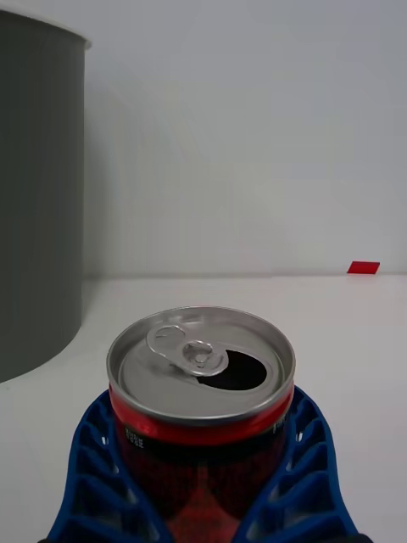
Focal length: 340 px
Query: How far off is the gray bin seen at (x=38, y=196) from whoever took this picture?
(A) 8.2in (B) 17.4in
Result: (A) 8.2in
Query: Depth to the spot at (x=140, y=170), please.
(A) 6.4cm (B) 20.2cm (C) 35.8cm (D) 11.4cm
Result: (C) 35.8cm
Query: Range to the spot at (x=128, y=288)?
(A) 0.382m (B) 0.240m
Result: (A) 0.382m
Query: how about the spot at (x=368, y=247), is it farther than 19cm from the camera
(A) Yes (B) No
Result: (A) Yes
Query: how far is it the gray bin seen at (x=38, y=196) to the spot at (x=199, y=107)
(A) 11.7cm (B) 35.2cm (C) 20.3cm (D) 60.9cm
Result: (C) 20.3cm
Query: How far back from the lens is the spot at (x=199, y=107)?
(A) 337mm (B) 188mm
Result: (A) 337mm
